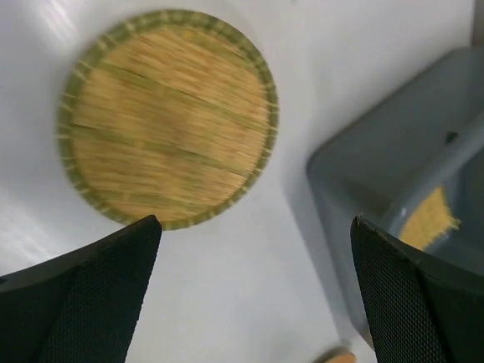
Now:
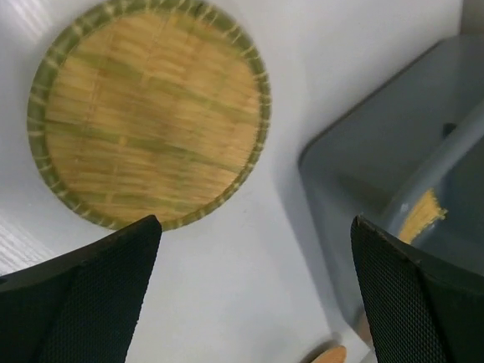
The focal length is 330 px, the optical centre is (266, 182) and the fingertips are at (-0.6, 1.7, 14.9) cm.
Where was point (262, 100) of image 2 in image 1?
[270, 108]
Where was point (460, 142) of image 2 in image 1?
[462, 149]
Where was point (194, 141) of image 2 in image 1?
[205, 146]
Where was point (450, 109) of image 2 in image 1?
[455, 117]
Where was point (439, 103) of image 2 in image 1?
[445, 111]
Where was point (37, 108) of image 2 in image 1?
[65, 114]
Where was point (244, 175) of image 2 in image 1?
[253, 179]
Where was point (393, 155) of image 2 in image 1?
[397, 163]
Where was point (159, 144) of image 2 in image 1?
[173, 148]
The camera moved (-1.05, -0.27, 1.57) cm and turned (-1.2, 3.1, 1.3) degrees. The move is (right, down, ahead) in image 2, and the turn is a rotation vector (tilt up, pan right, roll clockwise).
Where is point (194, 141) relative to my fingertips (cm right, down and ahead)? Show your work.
In image 1: (205, 146)
Lens distortion: small
Without the rotation = (205, 146) rotated by (1.2, -3.1, -1.3) degrees = (185, 140)
Shift in x = 185 - 194 = -9 px, too small to triangulate
Depth by eye ≈ 26.5 cm
Right of the camera = (x - centre x) · depth / focal length = (194 - 266) · 26.5 / 330 = -5.8 cm
Down from the camera = (y - centre y) · depth / focal length = (141 - 182) · 26.5 / 330 = -3.3 cm
From the fingertips = (right, down, depth) - fingertips = (-5.8, -3.3, 26.5) - (-0.6, 1.7, 14.9) = (-5.2, -5.0, 11.6) cm
Between the fingers? no
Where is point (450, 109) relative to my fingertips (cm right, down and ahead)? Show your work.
In image 1: (455, 117)
Lens distortion: small
Without the rotation = (455, 117) rotated by (1.2, -3.1, -1.3) degrees = (431, 108)
Shift in x = 431 - 450 = -19 px
Pixels from centre = 431 - 266 = 165 px
Depth = (focal length · move right - pixels from centre · move ahead) / shift = (330 · (-1.05) - 165 · 1.57) / (-19) = (-346.5 - 259.05) / (-19) = -605.55 / (-19) = 31.9 cm
Right of the camera ≈ 18.0 cm
Down from the camera ≈ -7.2 cm
From the fingertips = (right, down, depth) - fingertips = (18.0, -7.2, 31.9) - (-0.6, 1.7, 14.9) = (18.6, -8.9, 17.0) cm
Between the fingers? no
